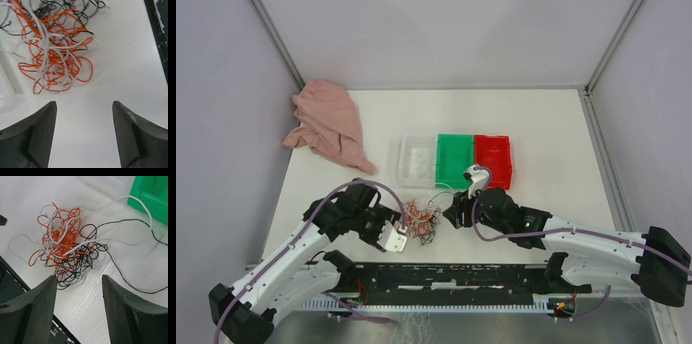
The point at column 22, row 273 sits 34 cm from the camera.
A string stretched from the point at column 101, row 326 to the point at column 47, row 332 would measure 17 cm.
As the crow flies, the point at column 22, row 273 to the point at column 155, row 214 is 29 cm.
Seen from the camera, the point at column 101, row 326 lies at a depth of 26 cm.
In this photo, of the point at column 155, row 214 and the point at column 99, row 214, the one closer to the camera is the point at column 155, row 214.
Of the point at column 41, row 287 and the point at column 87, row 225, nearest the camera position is the point at column 41, row 287.
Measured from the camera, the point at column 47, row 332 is 11 cm away.
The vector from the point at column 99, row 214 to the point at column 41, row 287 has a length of 22 cm.
